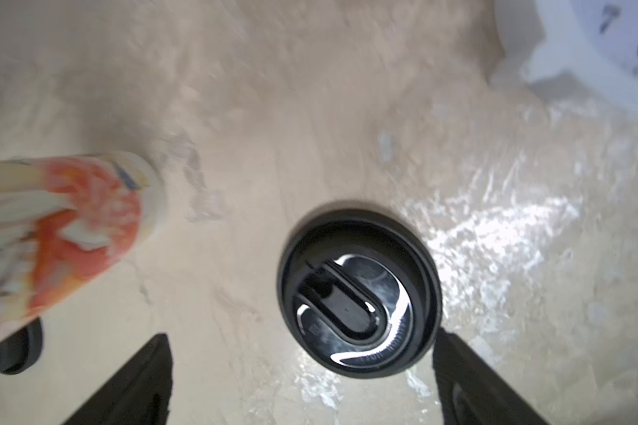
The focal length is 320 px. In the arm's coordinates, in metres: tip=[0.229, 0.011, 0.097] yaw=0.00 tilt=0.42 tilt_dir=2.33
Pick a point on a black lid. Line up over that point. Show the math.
Black lid: at (359, 288)
Where the gripper would land: (348, 260)
Offset right in the image ≈ 0.006 m
Offset up in the image ≈ -0.014 m
Image right, in the arm's axes = (cos(yaw), sin(yaw)) = (cos(0.00), sin(0.00)) = (1.000, 0.000)
Image up, in the arm's axes = (-sin(yaw), cos(yaw)) = (0.000, 1.000)
Move = offset right × image right + offset up × image up = 0.006 × (1.000, 0.000) + (-0.014) × (0.000, 1.000) = (0.006, -0.014) m
New position = tip + move = (0.229, 0.011) + (0.006, -0.014) = (0.235, -0.003) m
Distance to move = √(0.006² + (-0.014)²) = 0.015 m
Lined up already (within 0.02 m)? 0.015 < 0.02, so yes
